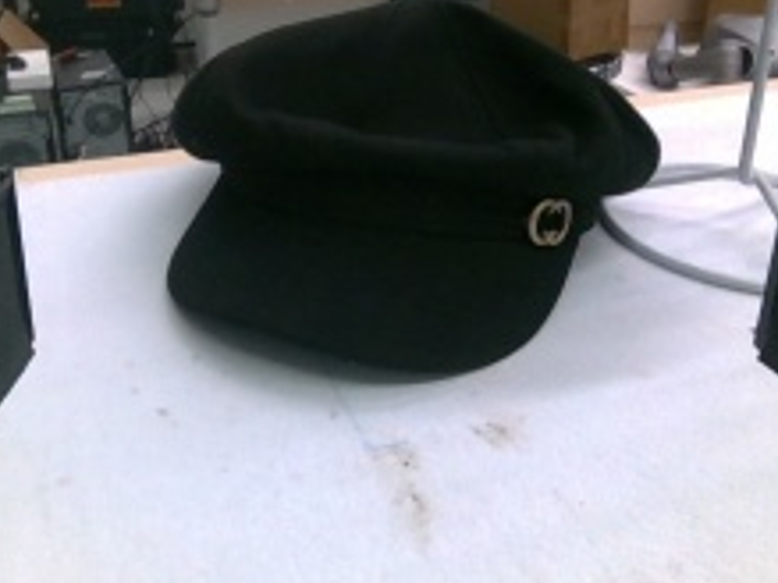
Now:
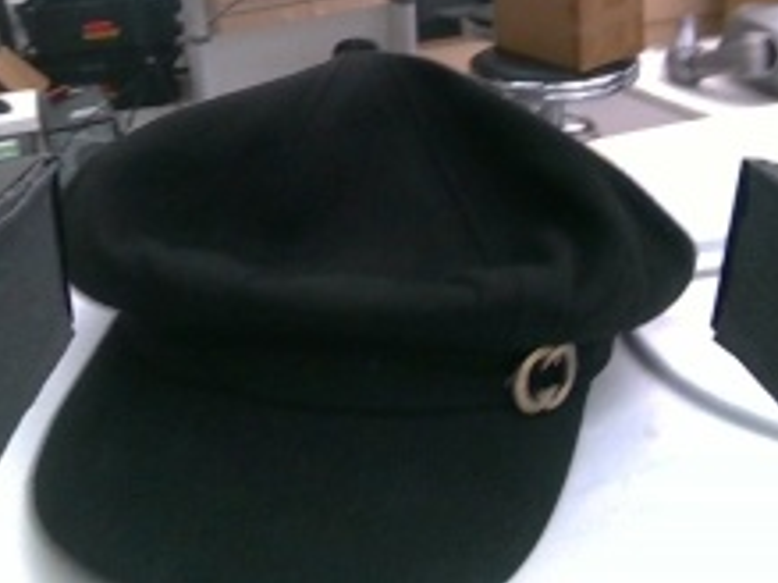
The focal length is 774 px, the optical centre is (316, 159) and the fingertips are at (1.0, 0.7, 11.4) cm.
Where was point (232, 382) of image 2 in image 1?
[327, 208]
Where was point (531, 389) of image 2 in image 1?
[539, 229]
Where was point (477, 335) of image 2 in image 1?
[507, 180]
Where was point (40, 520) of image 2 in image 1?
[174, 301]
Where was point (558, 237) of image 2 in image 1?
[563, 127]
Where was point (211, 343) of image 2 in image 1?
[314, 180]
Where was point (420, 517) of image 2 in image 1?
[460, 302]
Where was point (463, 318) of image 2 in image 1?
[498, 167]
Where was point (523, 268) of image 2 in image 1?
[540, 141]
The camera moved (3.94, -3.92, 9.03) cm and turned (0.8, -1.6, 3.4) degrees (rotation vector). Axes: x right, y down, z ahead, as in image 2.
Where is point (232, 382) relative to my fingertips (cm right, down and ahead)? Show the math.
Same point in image 1: (327, 208)
Lens distortion: small
Corrected for the turn = (327, 208) rotated by (-0.8, 1.6, -3.4) degrees = (352, 218)
Shift in y = 218 - 382 = -164 px
Pixels from centre = 218 - 159 = 59 px
Depth = (focal length * move down - pixels from centre * move ahead) / shift = (774 * (-3.92) - 59 * 9.03) / (-164) = (-3034.08 - 532.77) / (-164) = -3566.85 / (-164) = 21.7 cm
Right of the camera = (x - centre x) * depth / focal length = (232 - 316) * 21.7 / 774 = -2.4 cm
Down from the camera = (y - centre y) * depth / focal length = (382 - 159) * 21.7 / 774 = 6.3 cm
Offset = (right, down, depth) - fingertips = (-2.4, 6.3, 21.7) - (1.0, 0.7, 11.4) = (-3.4, 5.6, 10.3) cm
Would the fingertips close on that exact spot? no
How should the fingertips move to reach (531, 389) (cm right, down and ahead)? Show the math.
Same point in image 1: (539, 229)
Lens distortion: small
Corrected for the turn = (539, 229) rotated by (-0.8, 1.6, -3.4) degrees = (567, 226)
Shift in y = 226 - 389 = -163 px
Pixels from centre = 226 - 159 = 67 px
Depth = (focal length * move down - pixels from centre * move ahead) / shift = (774 * (-3.92) - 67 * 9.03) / (-163) = (-3034.08 - 605.01) / (-163) = -3639.09 / (-163) = 22.3 cm
Right of the camera = (x - centre x) * depth / focal length = (531 - 316) * 22.3 / 774 = 6.2 cm
Down from the camera = (y - centre y) * depth / focal length = (389 - 159) * 22.3 / 774 = 6.6 cm
Offset = (right, down, depth) - fingertips = (6.2, 6.6, 22.3) - (1.0, 0.7, 11.4) = (5.2, 5.9, 10.9) cm
Would the fingertips close on that exact spot? no
